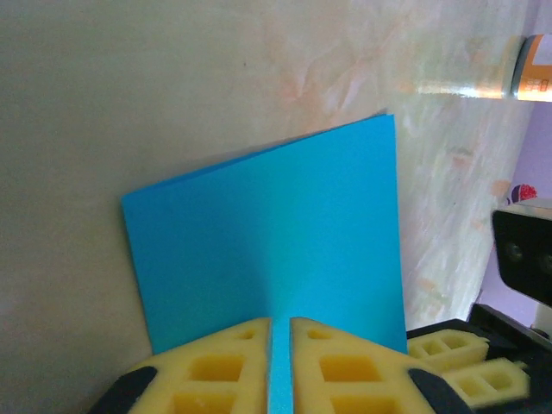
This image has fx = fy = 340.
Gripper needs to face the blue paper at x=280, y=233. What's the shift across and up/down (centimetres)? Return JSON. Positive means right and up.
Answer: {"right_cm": 0, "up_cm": 2}
